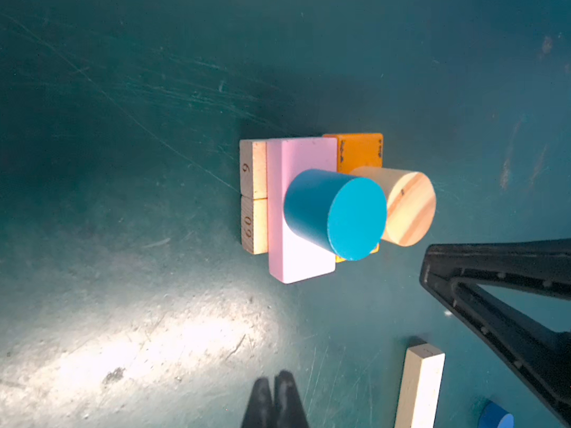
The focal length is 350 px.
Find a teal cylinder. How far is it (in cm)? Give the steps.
Pixel: (338, 212)
Opposite edges: (283, 206), (385, 224)
Size in pixels = √((385 − 283)² + (224 − 206)²) = 104 px
Physical size ≈ 4.2 cm
Depth = focal length × physical size ÷ size in pixels = 350 × 4.2 ÷ 104 = 14.1 cm
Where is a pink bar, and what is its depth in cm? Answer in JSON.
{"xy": [299, 166], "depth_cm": 15.6}
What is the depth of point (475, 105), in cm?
26.0
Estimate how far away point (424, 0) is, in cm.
22.0
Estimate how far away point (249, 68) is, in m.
0.170
